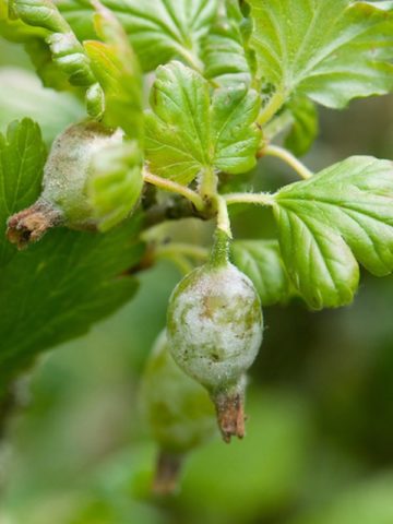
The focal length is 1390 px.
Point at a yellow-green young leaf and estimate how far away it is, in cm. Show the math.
Location: (199, 126)
Endpoints: (147, 111), (258, 145)
Size in pixels = √((258 - 147)² + (145 - 111)²) = 116 px
Actual size ≈ 1.5 cm
Depth = focal length · actual size / size in pixels = 1390 · 1.5 / 116 = 18.0 cm
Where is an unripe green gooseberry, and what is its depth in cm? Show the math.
Location: (217, 332)
Endpoints: (217, 234), (228, 439)
Size in pixels = √((228 - 217)² + (439 - 234)²) = 205 px
Actual size ≈ 2.5 cm
Depth = focal length · actual size / size in pixels = 1390 · 2.5 / 205 = 17.0 cm
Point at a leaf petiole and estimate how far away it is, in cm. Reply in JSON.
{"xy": [182, 250], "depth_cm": 21.4}
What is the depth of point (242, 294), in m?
0.17
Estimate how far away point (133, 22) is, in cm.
19.9
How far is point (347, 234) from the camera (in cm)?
17.6
